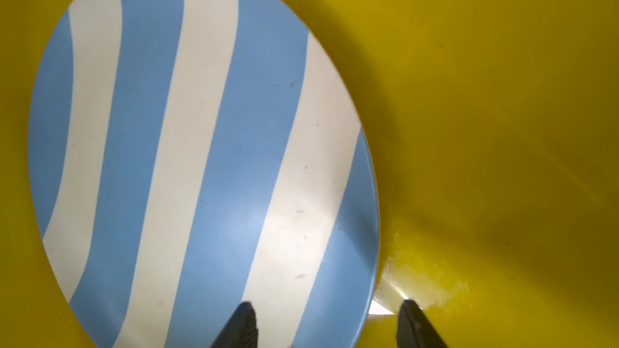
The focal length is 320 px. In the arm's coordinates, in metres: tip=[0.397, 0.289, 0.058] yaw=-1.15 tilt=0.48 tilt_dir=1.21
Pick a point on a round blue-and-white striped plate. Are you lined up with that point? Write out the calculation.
Round blue-and-white striped plate: pixel (194, 165)
Spot straight below the gripper: (349, 270)
Offset right in the picture ≈ -0.073 m
Offset up in the picture ≈ 0.032 m
Picture right, in the arm's axes = (cos(yaw), sin(yaw)) = (cos(-1.15), sin(-1.15)) = (0.408, -0.913)
Picture up, in the arm's axes = (-sin(yaw), cos(yaw)) = (0.913, 0.408)
Move = offset right * picture right + offset up * picture up = -0.073 * (0.408, -0.913) + 0.032 * (0.913, 0.408) = (-0.001, 0.080) m
Target = tip + move = (0.397, 0.289) + (-0.001, 0.080) = (0.396, 0.369) m
Distance to move = sqrt((-0.001)^2 + 0.080^2) = 0.080 m
Lined up (within 0.02 m)? 0.080 >= 0.02, so no
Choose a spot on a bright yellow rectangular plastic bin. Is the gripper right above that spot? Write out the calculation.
Bright yellow rectangular plastic bin: pixel (580, 81)
Spot straight below the gripper: (349, 270)
Offset right in the picture ≈ 0.070 m
Offset up in the picture ≈ 0.065 m
Picture right, in the arm's axes = (cos(yaw), sin(yaw)) = (cos(-1.15), sin(-1.15)) = (0.408, -0.913)
Picture up, in the arm's axes = (-sin(yaw), cos(yaw)) = (0.913, 0.408)
Move = offset right * picture right + offset up * picture up = 0.070 * (0.408, -0.913) + 0.065 * (0.913, 0.408) = (0.088, -0.037) m
Target = tip + move = (0.397, 0.289) + (0.088, -0.037) = (0.485, 0.252) m
Distance to move = sqrt(0.088^2 + (-0.037)^2) = 0.095 m
Lined up (within 0.02 m)? 0.095 >= 0.02, so no
